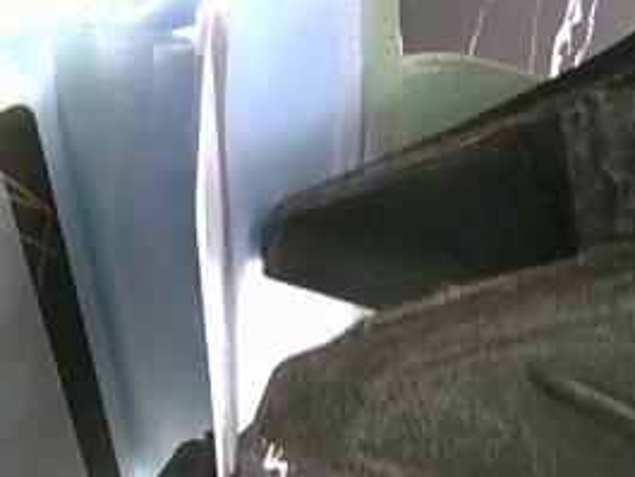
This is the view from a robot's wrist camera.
depth of the point at (192, 140) - 13.4 centimeters
dist the point at (497, 248) to the point at (214, 185) - 5.6 centimeters
lens-to-point at (87, 22) distance - 12.4 centimeters
the point at (214, 185)/the point at (497, 248) closer to camera - the point at (214, 185)
depth to the point at (123, 461) - 15.4 centimeters
distance camera to the point at (439, 164) - 16.5 centimeters
